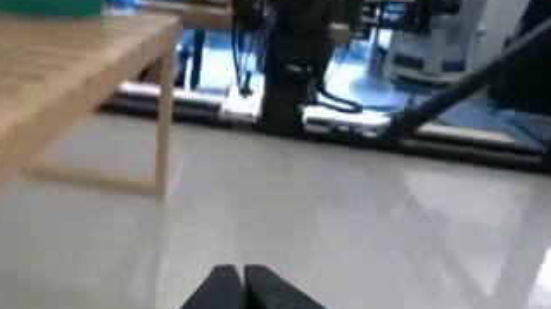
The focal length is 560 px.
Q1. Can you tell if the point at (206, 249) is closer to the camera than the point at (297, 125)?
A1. Yes

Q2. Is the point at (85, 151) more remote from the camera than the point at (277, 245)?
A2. Yes

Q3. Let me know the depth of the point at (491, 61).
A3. Approximately 75.4 centimetres

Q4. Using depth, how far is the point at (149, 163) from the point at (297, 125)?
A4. Approximately 22.3 centimetres

